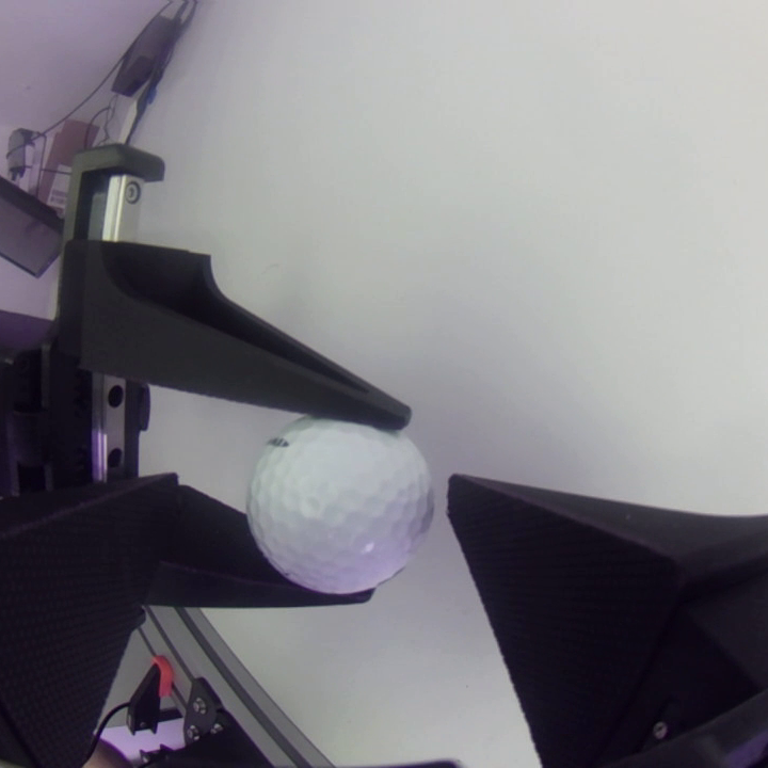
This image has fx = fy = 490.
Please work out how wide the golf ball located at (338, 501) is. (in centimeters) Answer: 4.1
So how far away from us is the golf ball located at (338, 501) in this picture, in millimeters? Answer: 95
